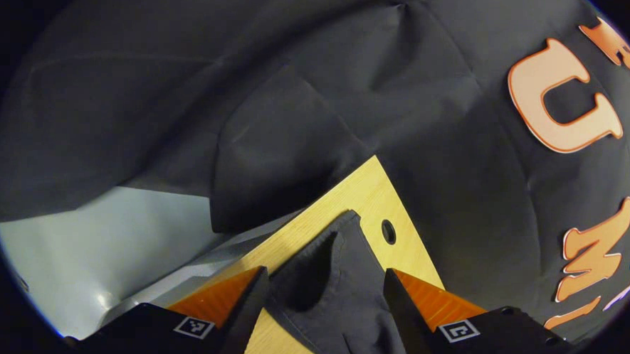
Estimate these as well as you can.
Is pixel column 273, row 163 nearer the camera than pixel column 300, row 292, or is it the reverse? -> pixel column 300, row 292
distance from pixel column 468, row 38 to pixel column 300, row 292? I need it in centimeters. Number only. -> 66.1
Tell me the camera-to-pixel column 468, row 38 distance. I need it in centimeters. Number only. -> 35.6
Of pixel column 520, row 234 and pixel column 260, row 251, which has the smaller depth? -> pixel column 260, row 251
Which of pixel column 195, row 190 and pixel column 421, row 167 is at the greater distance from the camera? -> pixel column 195, row 190
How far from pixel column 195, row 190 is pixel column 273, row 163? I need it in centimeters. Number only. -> 36.9
